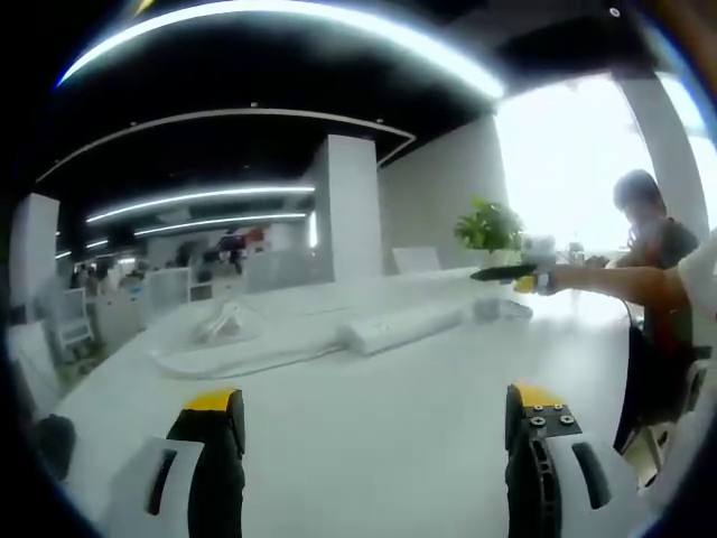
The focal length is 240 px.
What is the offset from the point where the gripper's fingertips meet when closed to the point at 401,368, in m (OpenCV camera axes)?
(0.041, 0.051, 0.129)

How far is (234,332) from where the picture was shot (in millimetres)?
397

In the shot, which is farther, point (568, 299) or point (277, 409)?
point (568, 299)

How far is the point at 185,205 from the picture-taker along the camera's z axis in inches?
127.79

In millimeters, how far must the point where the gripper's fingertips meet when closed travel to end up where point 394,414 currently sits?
80

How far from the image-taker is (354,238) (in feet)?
9.349

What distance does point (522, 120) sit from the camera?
5.221ft

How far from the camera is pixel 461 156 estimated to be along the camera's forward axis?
2383 millimetres

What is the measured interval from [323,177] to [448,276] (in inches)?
93.18

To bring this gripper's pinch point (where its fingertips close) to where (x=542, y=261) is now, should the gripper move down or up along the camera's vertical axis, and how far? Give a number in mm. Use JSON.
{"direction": "up", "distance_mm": 85}

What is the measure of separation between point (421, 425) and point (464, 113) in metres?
3.091

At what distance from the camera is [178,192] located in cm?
294.8

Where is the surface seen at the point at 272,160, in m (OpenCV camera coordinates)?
(-1.452, -1.812, 3.110)

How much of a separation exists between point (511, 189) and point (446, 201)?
910 millimetres

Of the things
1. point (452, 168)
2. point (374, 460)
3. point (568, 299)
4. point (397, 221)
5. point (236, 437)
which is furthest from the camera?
point (397, 221)

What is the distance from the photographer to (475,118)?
2051 mm

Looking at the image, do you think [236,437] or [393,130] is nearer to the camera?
[236,437]

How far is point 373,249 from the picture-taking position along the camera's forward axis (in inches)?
116.94

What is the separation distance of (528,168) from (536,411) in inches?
97.95

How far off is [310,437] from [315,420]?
0.070 ft

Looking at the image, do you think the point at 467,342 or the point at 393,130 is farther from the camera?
the point at 393,130

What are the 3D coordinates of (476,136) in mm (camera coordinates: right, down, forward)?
(1239, -1615, 2118)

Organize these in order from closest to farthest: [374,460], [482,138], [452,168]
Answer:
[374,460] → [482,138] → [452,168]

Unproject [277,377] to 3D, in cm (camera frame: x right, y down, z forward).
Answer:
(-10.2, 11.2, 23.9)

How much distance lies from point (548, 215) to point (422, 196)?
1756 millimetres

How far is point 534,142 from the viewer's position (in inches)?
61.71

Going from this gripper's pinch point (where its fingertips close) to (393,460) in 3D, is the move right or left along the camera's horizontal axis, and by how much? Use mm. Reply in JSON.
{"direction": "right", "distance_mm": 20}
